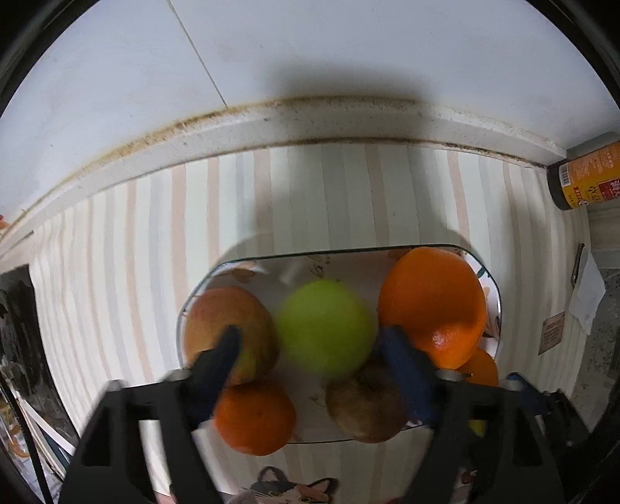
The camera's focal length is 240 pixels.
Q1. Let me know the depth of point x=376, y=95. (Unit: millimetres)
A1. ~140 millimetres

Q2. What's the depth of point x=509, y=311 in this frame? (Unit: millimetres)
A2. ~186 millimetres

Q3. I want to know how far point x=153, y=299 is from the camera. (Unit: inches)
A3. ~7.3 inches

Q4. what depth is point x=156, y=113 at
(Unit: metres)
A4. ~0.120 metres

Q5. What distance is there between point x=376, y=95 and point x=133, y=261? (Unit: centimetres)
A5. ~25.9 centimetres

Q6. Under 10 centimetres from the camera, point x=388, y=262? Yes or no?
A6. no

